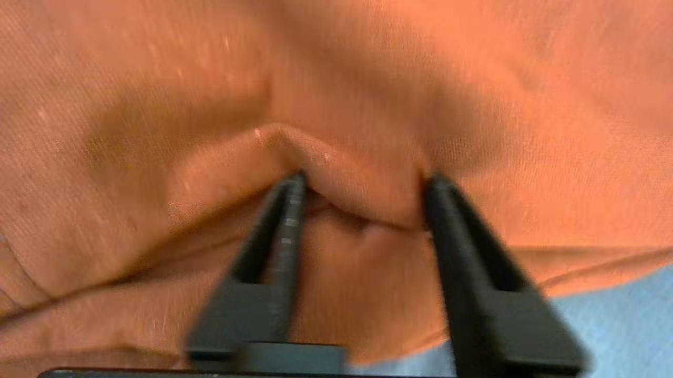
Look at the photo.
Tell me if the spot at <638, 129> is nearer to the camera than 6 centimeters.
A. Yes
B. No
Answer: B
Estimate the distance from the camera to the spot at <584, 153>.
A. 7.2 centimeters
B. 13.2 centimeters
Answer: B
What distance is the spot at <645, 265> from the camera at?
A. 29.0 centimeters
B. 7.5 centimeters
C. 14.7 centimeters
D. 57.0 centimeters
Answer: C
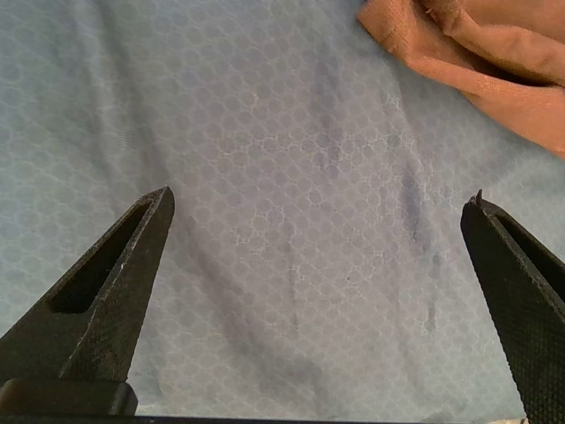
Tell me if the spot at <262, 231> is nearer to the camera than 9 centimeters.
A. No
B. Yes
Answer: A
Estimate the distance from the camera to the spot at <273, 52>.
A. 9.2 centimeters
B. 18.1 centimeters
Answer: B
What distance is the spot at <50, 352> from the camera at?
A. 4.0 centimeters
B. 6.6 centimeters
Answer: B
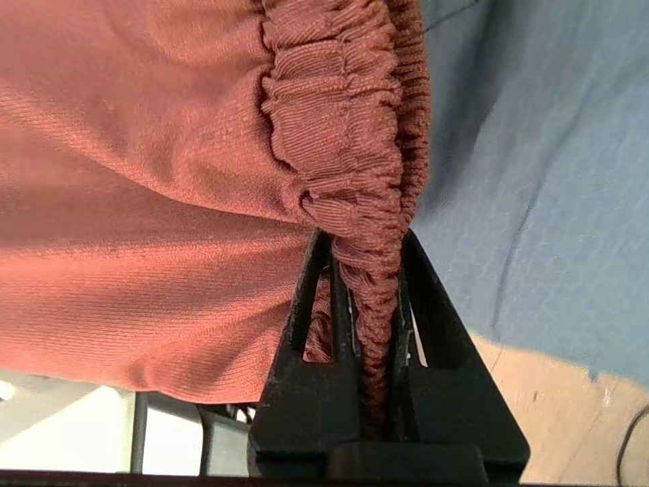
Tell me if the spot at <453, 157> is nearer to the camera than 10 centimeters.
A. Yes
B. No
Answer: B
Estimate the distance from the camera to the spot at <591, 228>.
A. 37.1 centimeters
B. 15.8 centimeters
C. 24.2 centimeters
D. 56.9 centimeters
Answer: B
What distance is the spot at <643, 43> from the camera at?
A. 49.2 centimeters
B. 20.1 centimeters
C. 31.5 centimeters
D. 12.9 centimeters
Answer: D
